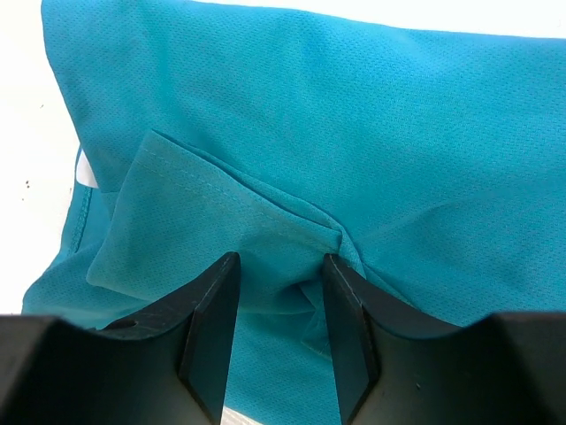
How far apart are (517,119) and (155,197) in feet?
0.476

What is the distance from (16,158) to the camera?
0.754 ft

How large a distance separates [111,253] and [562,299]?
0.590 feet

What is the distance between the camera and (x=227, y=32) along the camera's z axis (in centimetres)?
14.7

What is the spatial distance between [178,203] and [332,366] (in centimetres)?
10.0

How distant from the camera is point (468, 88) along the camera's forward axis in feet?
0.410

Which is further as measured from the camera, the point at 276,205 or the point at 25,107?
the point at 25,107

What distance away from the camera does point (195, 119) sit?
155mm

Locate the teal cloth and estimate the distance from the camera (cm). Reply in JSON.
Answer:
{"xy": [354, 115], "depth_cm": 13.5}

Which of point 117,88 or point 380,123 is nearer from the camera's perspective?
point 380,123

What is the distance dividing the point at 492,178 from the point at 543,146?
1.9cm

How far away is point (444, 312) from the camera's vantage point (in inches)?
5.25

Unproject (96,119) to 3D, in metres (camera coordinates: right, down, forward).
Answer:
(-0.091, -0.045, 0.170)

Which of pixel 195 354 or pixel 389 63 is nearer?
pixel 195 354

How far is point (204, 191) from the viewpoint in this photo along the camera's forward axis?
15.0 centimetres

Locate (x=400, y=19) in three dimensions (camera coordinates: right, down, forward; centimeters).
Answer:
(5.0, -8.1, 14.6)

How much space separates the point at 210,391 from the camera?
0.095m

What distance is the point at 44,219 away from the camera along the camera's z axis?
22.3 centimetres
